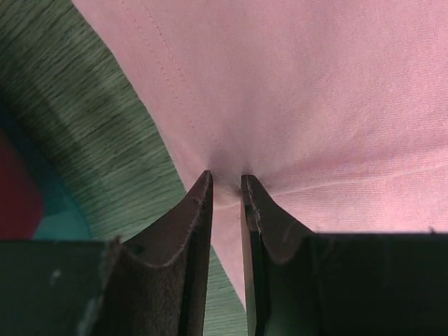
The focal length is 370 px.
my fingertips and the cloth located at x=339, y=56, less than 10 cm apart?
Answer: Yes.
